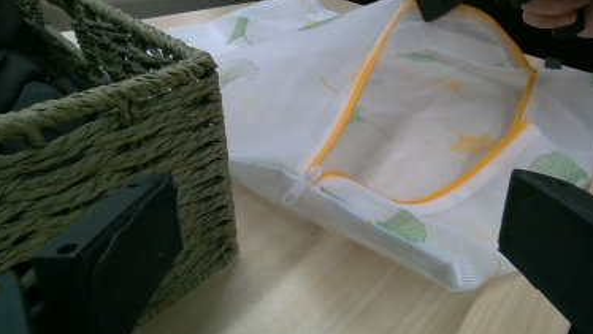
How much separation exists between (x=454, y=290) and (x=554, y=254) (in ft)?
0.440

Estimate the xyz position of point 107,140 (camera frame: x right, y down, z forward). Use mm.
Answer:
(-65, -9, 120)

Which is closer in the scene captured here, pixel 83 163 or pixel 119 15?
pixel 83 163

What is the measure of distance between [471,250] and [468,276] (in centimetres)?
1.8

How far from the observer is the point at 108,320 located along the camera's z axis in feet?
0.210

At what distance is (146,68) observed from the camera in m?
0.176

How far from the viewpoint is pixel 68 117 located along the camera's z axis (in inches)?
4.25

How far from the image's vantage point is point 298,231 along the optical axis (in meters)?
0.226

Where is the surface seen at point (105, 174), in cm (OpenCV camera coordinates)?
(-6.8, 0.3, 12.4)

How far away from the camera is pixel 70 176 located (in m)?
0.116

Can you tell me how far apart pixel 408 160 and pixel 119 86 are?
0.716 ft

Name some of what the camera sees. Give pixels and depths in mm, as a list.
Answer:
- basket (102,121): 116 mm

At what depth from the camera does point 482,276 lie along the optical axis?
0.201m

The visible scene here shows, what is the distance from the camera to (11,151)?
105 mm

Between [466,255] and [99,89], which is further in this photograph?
[466,255]

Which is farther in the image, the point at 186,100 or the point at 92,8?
the point at 92,8

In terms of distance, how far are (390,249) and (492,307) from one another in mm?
65

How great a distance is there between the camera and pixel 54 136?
11.2 centimetres
